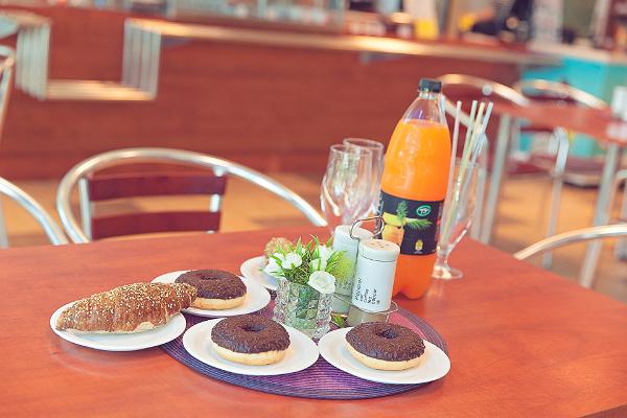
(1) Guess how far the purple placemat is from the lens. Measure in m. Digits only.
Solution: 1.60
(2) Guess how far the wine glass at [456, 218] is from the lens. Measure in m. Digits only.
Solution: 2.04
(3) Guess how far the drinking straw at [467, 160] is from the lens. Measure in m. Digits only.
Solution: 2.02
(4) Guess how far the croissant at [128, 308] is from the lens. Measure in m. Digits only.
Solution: 1.63
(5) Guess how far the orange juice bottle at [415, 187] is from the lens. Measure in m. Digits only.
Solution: 1.88
